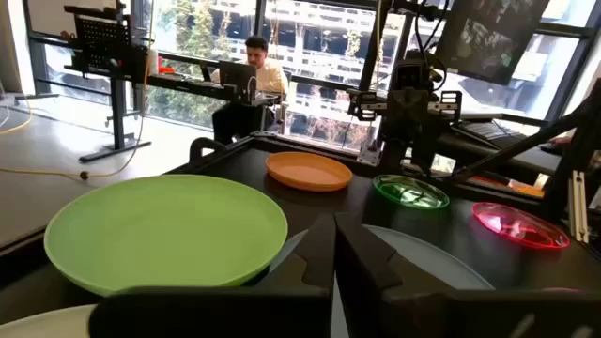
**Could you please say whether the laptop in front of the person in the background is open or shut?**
The laptop is open.

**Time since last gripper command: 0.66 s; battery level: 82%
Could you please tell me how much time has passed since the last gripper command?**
It has been 0.66 s since the last gripper command.

**Tell me the distance from the camera to the table @ (366, 208).**
551 millimeters

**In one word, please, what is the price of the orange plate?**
Unknown

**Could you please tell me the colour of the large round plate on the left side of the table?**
Light green

